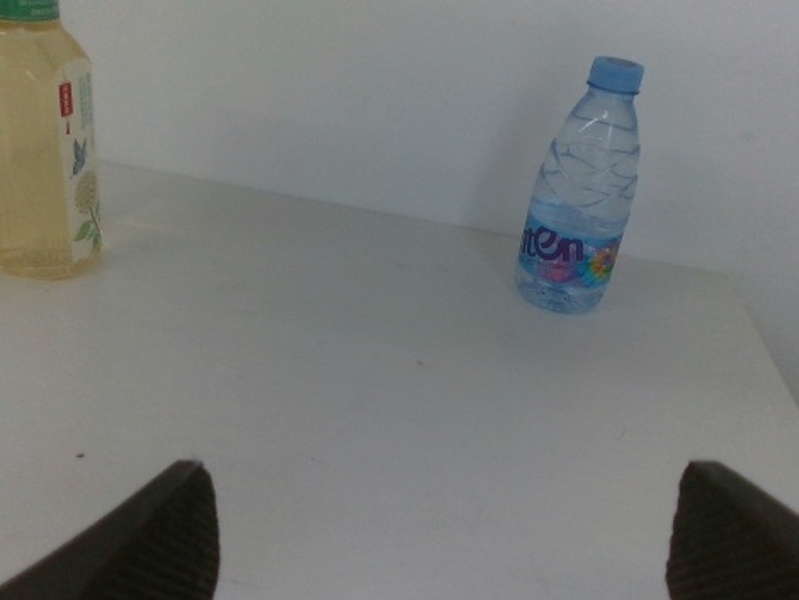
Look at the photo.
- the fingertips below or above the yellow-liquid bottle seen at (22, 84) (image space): below
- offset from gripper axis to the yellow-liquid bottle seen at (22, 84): left by 217 millimetres, up by 39 millimetres
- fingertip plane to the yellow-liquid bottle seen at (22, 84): 333 millimetres
